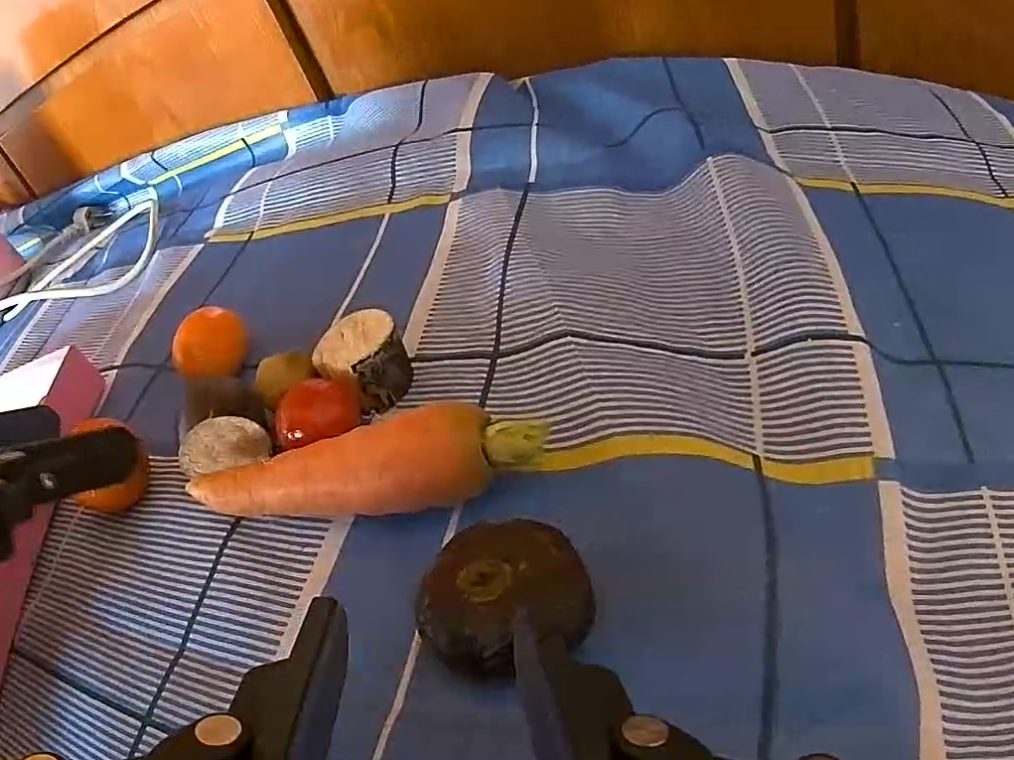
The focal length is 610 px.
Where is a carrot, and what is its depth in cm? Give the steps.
Location: (434, 454)
Opposite edges: (360, 428), (381, 513)
Apparent span = √((381 − 360)² + (513 − 428)²) = 88 px
Physical span ≈ 2.6 cm
Distance = focal length × physical span ÷ apparent span = 610 × 2.6 ÷ 88 = 18.0 cm
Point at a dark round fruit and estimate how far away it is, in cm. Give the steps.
Location: (495, 575)
Opposite edges: (420, 633), (581, 560)
Apparent span = √((581 − 420)² + (633 − 560)²) = 177 px
Physical span ≈ 4.3 cm
Distance = focal length × physical span ÷ apparent span = 610 × 4.3 ÷ 177 = 14.8 cm
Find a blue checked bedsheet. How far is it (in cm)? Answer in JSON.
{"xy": [881, 365], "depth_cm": 15.9}
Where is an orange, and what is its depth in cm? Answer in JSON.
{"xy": [208, 343], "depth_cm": 24.7}
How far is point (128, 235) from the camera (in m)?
0.420
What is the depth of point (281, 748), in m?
0.074
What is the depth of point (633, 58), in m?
0.309
